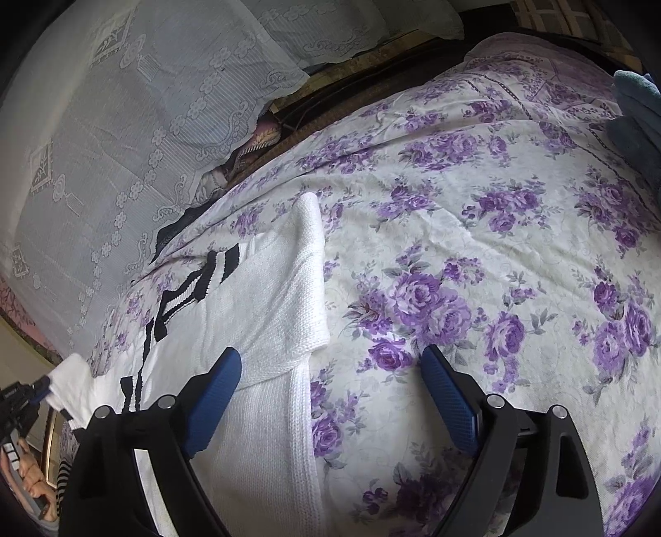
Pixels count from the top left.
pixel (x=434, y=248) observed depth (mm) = 137
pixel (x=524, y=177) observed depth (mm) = 126
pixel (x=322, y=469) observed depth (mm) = 90
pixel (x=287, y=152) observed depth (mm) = 333
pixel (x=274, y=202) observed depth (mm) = 284
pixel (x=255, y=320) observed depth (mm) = 177
